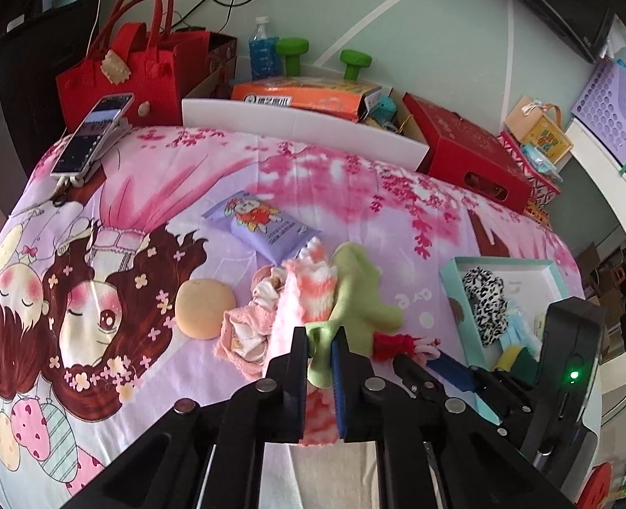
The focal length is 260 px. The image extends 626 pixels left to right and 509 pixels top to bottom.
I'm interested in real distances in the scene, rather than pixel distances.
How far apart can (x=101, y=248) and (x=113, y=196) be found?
7.4cm

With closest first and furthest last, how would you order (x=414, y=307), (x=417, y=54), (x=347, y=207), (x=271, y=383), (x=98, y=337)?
(x=271, y=383), (x=98, y=337), (x=414, y=307), (x=347, y=207), (x=417, y=54)

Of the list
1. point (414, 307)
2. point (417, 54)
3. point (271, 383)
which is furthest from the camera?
point (417, 54)

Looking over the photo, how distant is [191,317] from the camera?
178mm

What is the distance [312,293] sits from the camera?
0.485 ft

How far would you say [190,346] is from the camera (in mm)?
177

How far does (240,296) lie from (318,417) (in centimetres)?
11.4

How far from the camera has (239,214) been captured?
0.231m

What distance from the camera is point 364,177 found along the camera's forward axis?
34.4cm

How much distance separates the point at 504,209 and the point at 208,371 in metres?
0.552

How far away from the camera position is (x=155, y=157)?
282 millimetres

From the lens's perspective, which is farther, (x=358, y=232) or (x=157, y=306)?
(x=358, y=232)

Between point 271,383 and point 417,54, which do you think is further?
point 417,54

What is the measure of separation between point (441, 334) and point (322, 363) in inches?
6.94

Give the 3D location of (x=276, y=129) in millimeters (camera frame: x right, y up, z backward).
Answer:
(-56, 191, -366)

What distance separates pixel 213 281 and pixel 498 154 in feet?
2.213

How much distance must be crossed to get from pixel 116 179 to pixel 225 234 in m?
0.178

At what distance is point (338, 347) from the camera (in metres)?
0.104

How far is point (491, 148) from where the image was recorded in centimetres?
50.5

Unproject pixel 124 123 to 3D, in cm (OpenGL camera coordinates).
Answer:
(-30.5, 21.8, -30.5)

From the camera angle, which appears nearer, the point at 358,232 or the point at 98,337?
the point at 98,337

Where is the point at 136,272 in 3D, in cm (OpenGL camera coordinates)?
(-15.8, -1.4, -19.7)

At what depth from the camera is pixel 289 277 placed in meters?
0.155
